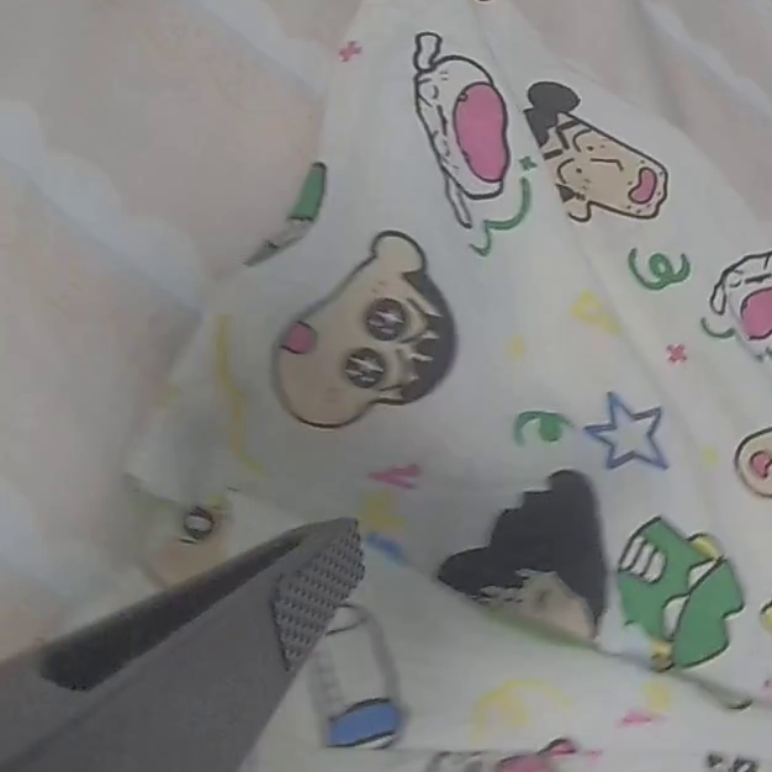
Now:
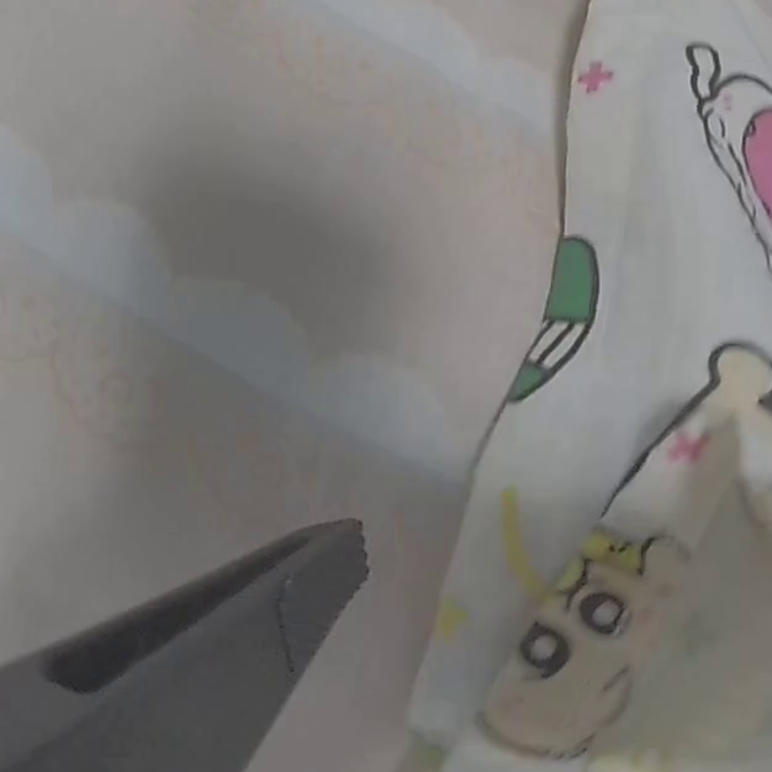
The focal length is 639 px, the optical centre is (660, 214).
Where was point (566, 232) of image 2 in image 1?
[315, 159]
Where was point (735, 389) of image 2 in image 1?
[386, 265]
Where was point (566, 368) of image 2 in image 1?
[289, 247]
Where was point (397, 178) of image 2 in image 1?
[204, 110]
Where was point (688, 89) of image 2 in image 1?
[410, 63]
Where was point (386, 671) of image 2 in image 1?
[121, 426]
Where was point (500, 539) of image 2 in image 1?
[215, 350]
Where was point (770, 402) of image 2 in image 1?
[413, 280]
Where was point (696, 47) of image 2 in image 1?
[425, 34]
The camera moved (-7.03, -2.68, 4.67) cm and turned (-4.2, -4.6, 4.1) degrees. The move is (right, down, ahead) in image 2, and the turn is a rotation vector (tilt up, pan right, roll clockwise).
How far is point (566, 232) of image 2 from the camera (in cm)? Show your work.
Match in image 1: (315, 159)
Lens distortion: too large to triangulate
Depth by eye: about 13.8 cm
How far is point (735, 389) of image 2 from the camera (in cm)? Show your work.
Match in image 1: (386, 265)
Lens distortion: too large to triangulate
Depth by eye: about 11.5 cm
